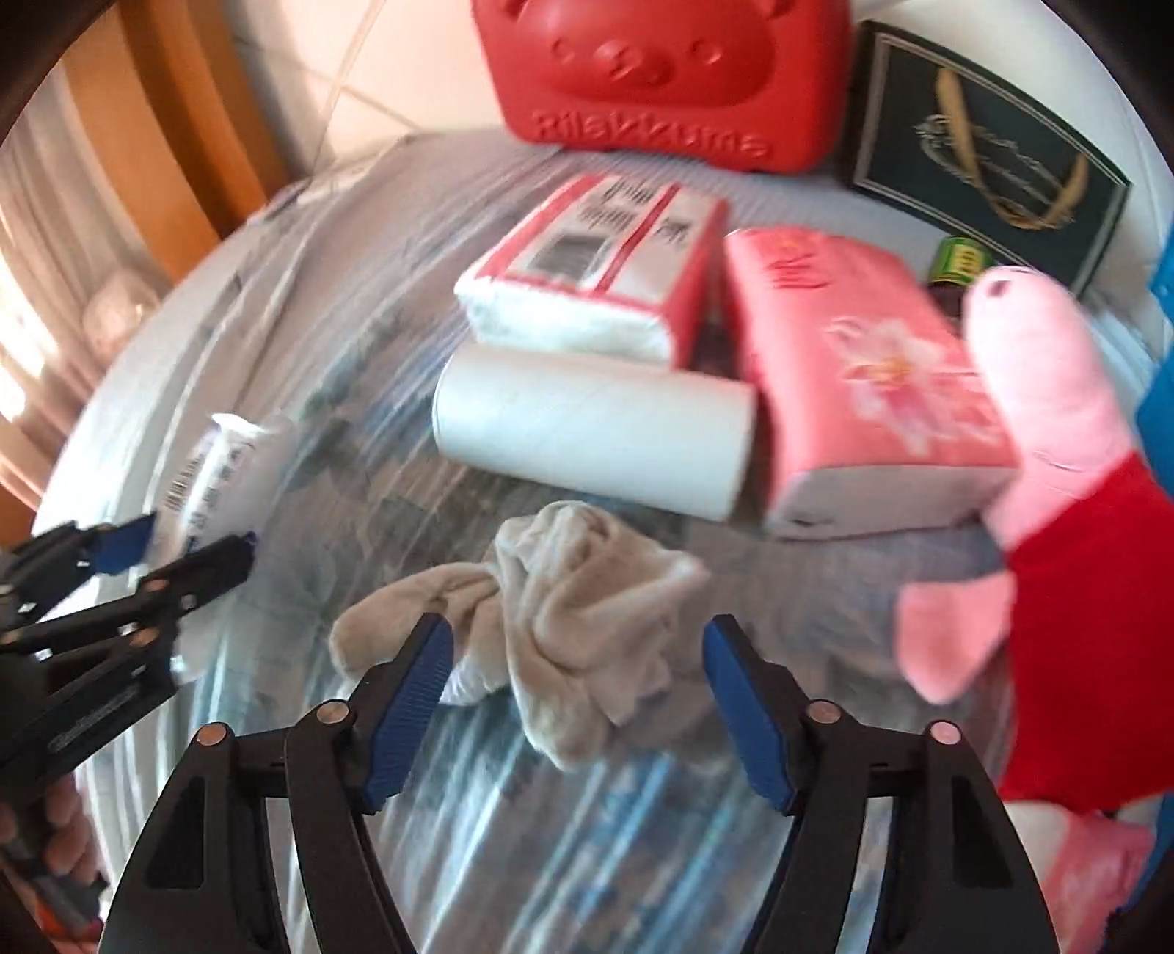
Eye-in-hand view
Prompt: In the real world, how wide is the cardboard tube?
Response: approx. 0.042 m

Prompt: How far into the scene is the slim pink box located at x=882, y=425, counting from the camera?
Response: approx. 0.100 m

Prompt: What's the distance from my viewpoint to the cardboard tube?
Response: approx. 0.126 m

